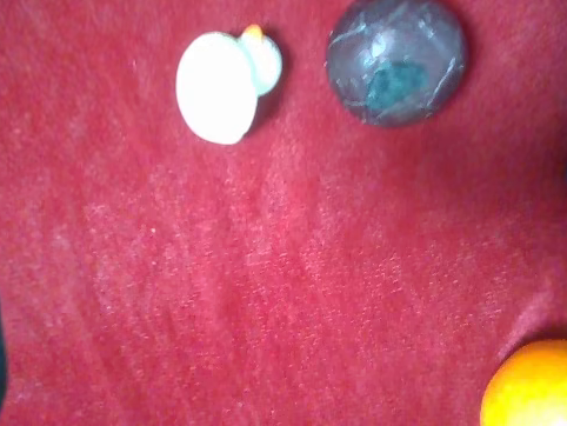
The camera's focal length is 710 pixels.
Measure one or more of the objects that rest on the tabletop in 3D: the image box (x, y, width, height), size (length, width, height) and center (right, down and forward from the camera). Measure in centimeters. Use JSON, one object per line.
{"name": "white rubber duck", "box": [176, 25, 106, 120], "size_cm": [5.3, 4.0, 3.4], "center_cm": [-2.6, -6.0, 31.7]}

